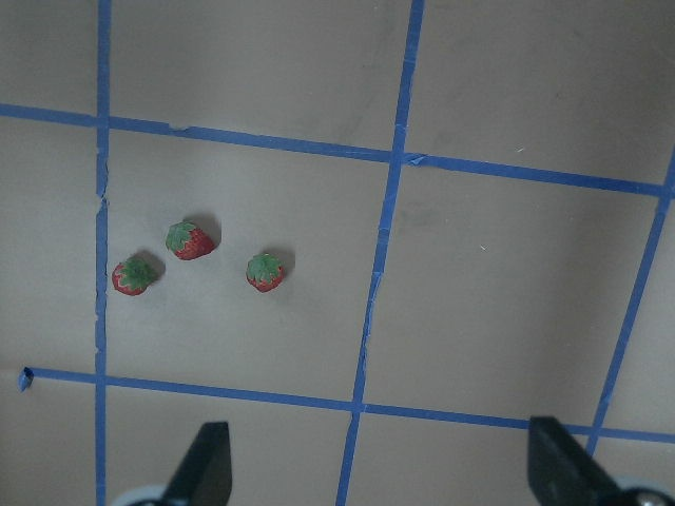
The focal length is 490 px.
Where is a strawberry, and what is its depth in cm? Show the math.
Location: (188, 241)
Opposite edges: (171, 225), (201, 255)
Size in pixels = sqrt((201 - 171)^2 + (255 - 225)^2) = 42 px
True size: about 3.4 cm
Distance from the camera = focal length * true size / size in pixels = 490 * 3.4 / 42 = 39.7 cm
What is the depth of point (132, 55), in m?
0.385
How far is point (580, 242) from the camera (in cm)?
42.8
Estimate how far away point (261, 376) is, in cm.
45.9
